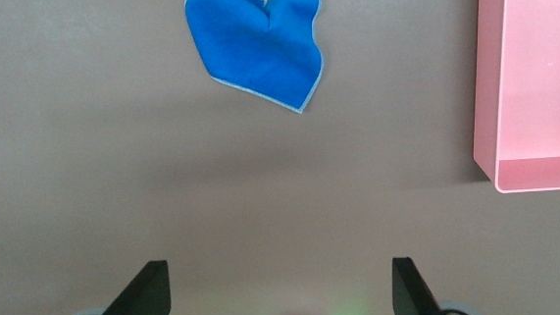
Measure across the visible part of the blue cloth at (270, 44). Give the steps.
Physical size: about 17.9 cm
Edge pixels: (197, 48), (315, 42)
Size in the image = sqrt((315 - 197)^2 + (48 - 42)^2) = 118 px
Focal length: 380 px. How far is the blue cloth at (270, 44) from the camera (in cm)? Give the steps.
Depth = focal length * physical size / size in the image = 380 * 17.9 / 118 = 57.6 cm
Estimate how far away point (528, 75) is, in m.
0.583
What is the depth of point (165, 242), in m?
0.677
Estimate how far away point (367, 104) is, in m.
0.604
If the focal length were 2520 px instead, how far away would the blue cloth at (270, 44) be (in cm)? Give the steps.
Depth = focal length * physical size / size in the image = 2520 * 17.9 / 118 = 382.3 cm
